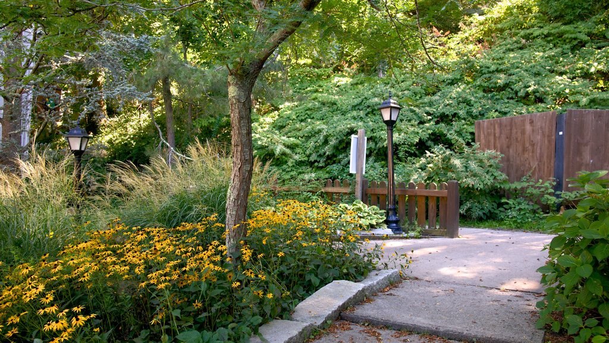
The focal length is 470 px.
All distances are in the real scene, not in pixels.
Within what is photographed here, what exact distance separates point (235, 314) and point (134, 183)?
3.45m

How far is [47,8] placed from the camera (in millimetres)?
3619

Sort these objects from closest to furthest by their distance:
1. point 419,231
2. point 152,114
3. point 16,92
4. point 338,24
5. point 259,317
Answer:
1. point 259,317
2. point 338,24
3. point 419,231
4. point 16,92
5. point 152,114

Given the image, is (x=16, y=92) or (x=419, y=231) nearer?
(x=419, y=231)

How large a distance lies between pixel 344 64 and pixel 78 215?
1188 centimetres

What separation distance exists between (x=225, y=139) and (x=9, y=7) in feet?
34.2

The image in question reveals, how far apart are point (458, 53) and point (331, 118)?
3749 millimetres

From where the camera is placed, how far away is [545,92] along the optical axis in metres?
10.8

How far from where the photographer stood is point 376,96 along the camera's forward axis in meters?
12.2

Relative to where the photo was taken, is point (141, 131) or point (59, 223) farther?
point (141, 131)

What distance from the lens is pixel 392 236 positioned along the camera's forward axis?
703 centimetres

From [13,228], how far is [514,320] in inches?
153

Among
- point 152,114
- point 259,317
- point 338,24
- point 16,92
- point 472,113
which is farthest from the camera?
point 152,114

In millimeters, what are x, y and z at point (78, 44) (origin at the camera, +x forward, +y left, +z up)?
(4402, 2141, 1201)

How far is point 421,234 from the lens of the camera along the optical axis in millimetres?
7352

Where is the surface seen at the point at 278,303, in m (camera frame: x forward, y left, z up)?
(3.06, 0.17, -0.87)

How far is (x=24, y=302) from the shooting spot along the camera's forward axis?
249 centimetres

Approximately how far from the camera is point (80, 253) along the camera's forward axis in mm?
2975

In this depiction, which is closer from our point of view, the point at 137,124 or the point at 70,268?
the point at 70,268

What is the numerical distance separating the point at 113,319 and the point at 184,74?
9.19 meters

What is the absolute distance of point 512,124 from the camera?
947cm

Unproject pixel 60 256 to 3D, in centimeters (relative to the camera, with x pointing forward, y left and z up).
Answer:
(329, 173, -60)

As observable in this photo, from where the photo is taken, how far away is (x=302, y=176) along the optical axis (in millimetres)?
10180
